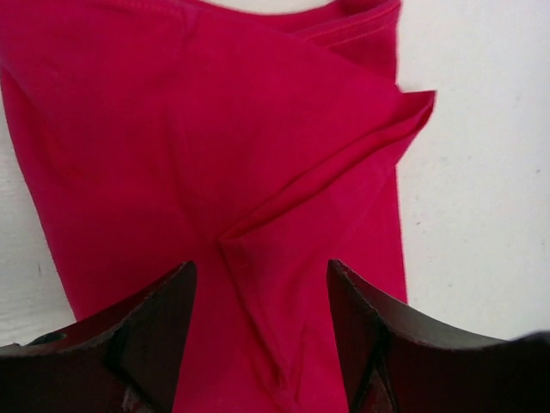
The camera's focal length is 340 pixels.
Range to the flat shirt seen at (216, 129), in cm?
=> 17.2 centimeters.
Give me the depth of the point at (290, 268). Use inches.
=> 7.7 inches.
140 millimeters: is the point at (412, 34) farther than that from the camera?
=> Yes.
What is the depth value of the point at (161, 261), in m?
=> 0.168 meters.
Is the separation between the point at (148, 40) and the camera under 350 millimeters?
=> Yes.
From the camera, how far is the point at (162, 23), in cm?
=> 15.3 centimeters.
